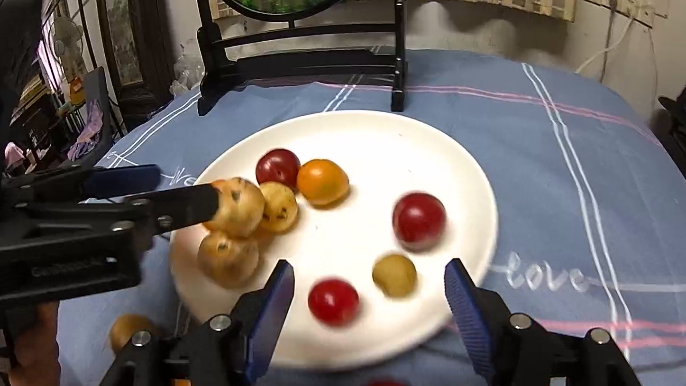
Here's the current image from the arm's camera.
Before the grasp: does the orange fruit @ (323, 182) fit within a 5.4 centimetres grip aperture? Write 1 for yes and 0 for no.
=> 1
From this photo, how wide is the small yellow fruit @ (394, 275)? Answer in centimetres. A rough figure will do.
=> Approx. 3 centimetres
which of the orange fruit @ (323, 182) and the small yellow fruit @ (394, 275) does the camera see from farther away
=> The orange fruit
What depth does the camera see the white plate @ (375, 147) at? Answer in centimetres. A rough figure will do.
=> Approx. 29 centimetres
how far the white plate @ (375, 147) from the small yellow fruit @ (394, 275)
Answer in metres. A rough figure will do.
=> Approx. 0.15 metres
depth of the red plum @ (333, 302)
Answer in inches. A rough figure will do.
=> Approx. 6 inches
